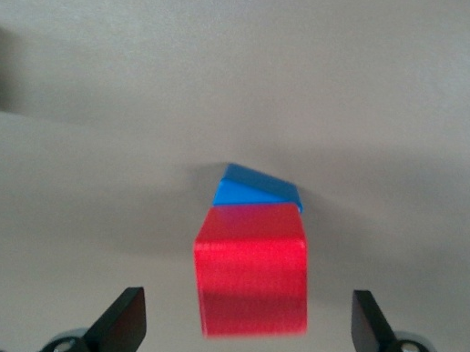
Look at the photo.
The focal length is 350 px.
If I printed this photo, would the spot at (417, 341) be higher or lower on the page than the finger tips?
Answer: The spot at (417, 341) is lower in the photo.
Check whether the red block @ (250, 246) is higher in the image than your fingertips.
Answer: Yes.
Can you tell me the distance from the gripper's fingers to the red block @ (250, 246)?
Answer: The red block @ (250, 246) is 3 centimetres away.
